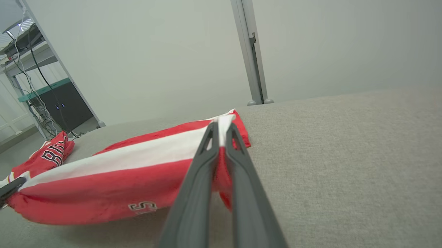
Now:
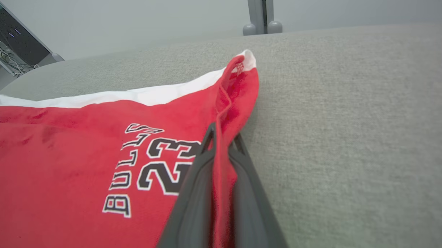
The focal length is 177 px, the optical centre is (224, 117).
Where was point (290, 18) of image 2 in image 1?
[278, 96]
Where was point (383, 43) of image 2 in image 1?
[316, 104]
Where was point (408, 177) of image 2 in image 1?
[316, 146]
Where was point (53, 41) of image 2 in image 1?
[103, 112]
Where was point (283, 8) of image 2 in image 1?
[273, 91]
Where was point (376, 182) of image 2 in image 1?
[304, 148]
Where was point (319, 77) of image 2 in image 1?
[285, 119]
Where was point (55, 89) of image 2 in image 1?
[134, 134]
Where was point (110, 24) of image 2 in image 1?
[154, 101]
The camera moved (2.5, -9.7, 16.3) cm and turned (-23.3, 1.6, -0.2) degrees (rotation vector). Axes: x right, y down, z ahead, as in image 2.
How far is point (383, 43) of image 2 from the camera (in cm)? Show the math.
In image 1: (316, 104)
Lens distortion: too large to triangulate
Depth ≈ 16.9 cm
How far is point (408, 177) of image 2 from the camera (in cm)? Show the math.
In image 1: (316, 146)
Lens distortion: too large to triangulate
Depth ≈ 9.3 cm
